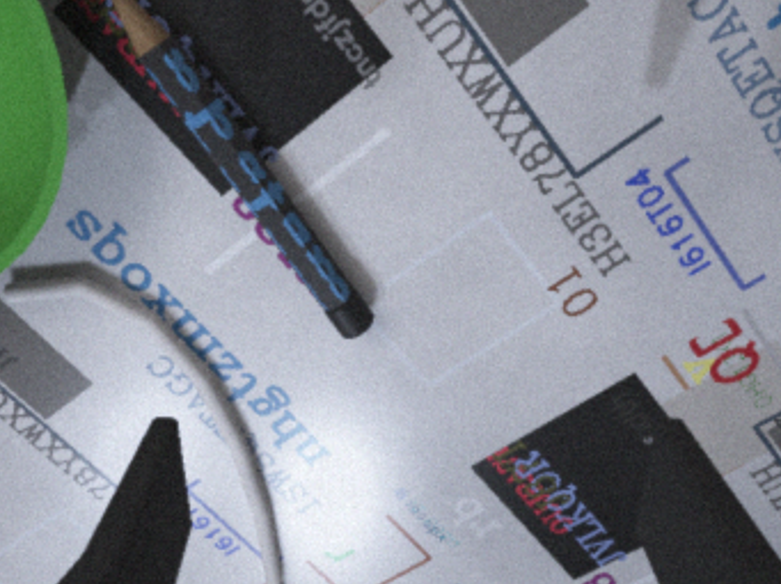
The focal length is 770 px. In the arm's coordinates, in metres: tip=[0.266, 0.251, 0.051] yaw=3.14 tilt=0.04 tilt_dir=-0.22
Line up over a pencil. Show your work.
Pencil: pixel (241, 163)
Where the gripper would land: (409, 295)
Error right in the image ≈ -0.037 m
Error up in the image ≈ 0.036 m
Image right, in the arm's axes = (cos(yaw), sin(yaw)) = (cos(3.14), sin(3.14)) = (-1.000, 0.002)
Image up, in the arm's axes = (-sin(yaw), cos(yaw)) = (-0.002, -1.000)
Move = error right × image right + error up × image up = -0.037 × (-1.000, 0.002) + 0.036 × (-0.002, -1.000) = (0.037, -0.036) m
New position = tip + move = (0.266, 0.251) + (0.037, -0.036) = (0.303, 0.215) m
Length of the move = √(0.037² + (-0.036)²) = 0.052 m
Already lined up (within 0.02 m)? 0.052 ≥ 0.02, so no
